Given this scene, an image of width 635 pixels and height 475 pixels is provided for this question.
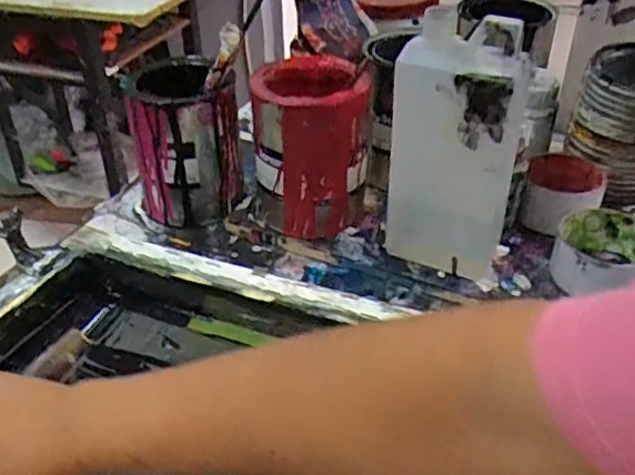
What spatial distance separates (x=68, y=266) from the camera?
0.58 meters

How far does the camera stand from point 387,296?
604mm

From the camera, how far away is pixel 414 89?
1.669ft

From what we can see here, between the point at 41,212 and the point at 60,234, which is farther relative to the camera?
the point at 41,212

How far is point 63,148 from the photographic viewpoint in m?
2.04

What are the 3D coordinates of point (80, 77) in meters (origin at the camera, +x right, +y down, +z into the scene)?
(-0.585, -0.396, 1.625)

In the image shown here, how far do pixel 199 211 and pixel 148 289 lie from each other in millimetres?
146

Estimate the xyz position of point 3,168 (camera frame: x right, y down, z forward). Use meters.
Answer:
(-1.031, -0.228, 2.165)

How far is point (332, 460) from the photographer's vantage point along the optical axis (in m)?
0.31

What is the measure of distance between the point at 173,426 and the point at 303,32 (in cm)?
47.2

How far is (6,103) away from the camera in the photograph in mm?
1887

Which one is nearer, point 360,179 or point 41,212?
point 360,179

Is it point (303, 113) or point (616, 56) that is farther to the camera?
point (616, 56)

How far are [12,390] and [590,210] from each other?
495mm

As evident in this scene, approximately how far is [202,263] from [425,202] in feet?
0.65

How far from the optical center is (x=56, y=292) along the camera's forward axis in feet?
1.92

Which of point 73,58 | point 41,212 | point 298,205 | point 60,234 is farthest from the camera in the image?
point 41,212

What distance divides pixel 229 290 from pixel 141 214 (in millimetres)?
224

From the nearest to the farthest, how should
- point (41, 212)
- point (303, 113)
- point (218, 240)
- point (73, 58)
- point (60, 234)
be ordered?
point (303, 113)
point (218, 240)
point (73, 58)
point (60, 234)
point (41, 212)

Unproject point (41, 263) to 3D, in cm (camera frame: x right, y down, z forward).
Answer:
(-23.7, 2.2, 56.7)

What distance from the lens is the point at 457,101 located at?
0.50 meters

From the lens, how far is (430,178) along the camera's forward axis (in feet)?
1.81

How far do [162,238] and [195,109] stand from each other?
14.3 centimetres
